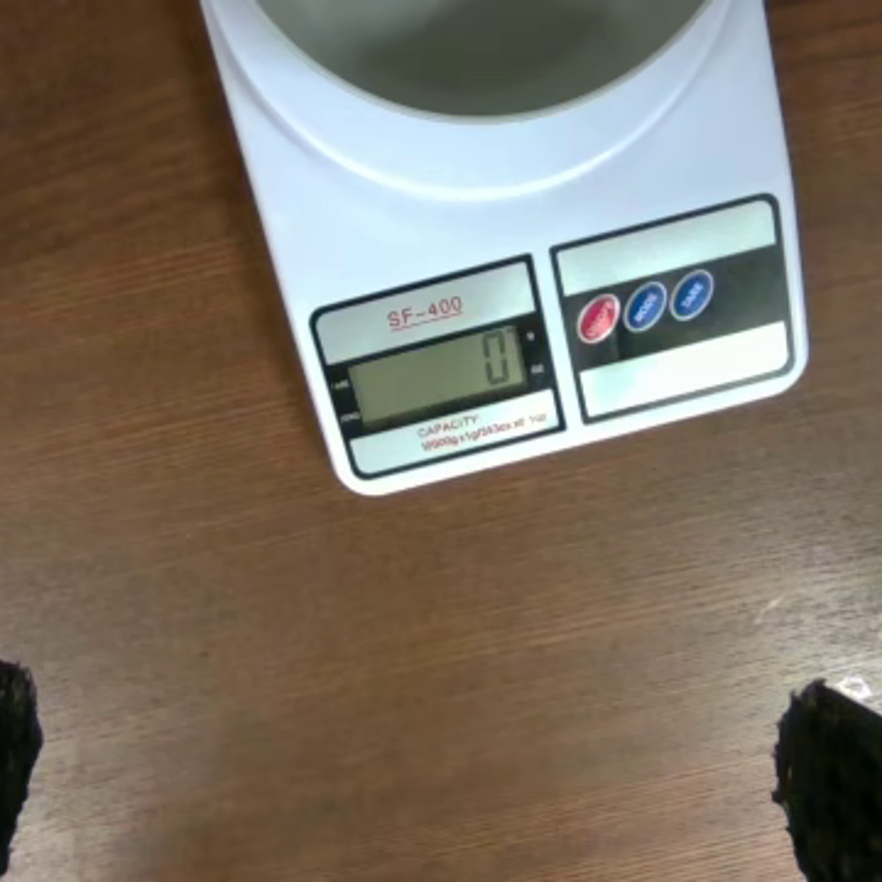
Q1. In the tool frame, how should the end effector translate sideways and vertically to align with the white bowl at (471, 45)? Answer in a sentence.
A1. The alignment correction needed for the white bowl at (471, 45) in the gripper's own frame is 0.013 metres to the right and 0.074 metres up.

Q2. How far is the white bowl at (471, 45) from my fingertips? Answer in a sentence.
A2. The Euclidean distance from the gripper fingertips to the white bowl at (471, 45) is 0.175 metres.

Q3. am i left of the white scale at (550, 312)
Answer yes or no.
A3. yes

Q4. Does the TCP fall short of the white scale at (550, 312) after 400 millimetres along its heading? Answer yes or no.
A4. no

